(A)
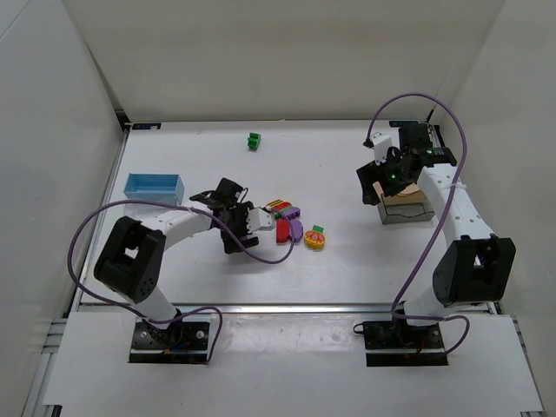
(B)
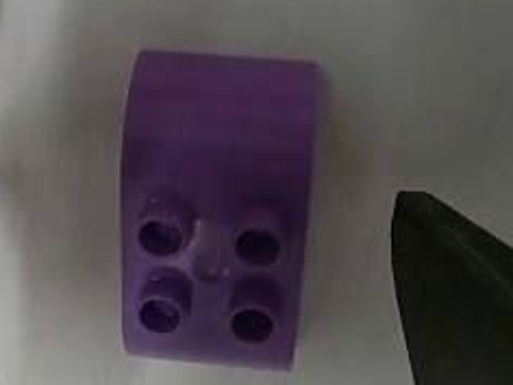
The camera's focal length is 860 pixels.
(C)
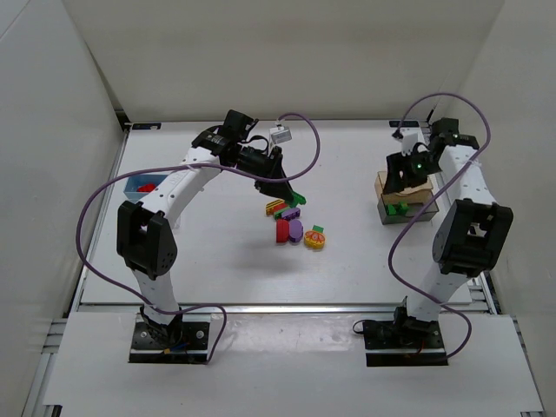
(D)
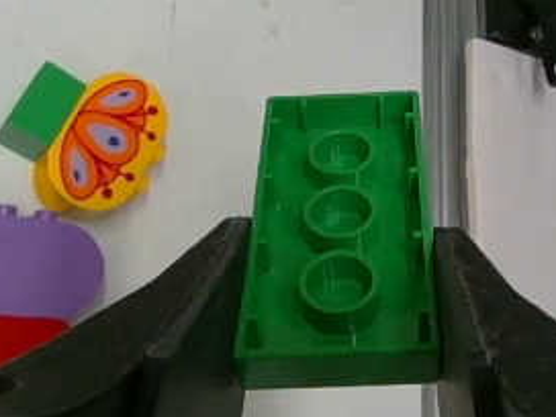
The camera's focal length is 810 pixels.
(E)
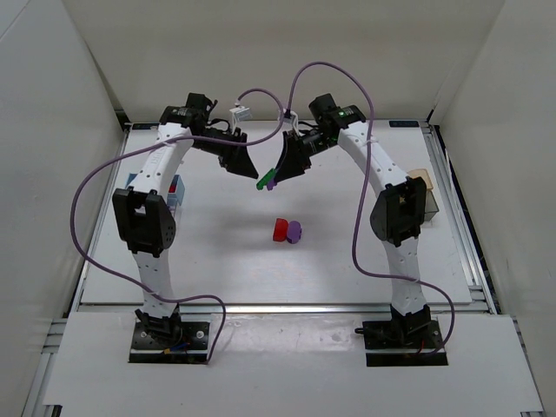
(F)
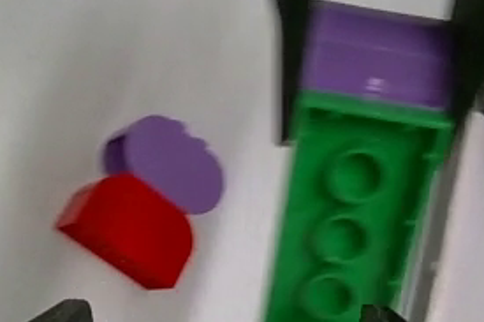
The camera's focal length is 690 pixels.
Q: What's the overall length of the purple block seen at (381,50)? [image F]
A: I'd put the purple block seen at (381,50) at 3.2 cm.
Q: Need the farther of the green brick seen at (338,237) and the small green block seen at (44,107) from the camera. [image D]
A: It's the small green block.
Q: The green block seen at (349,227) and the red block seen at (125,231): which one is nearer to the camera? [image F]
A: The green block is the nearer one.
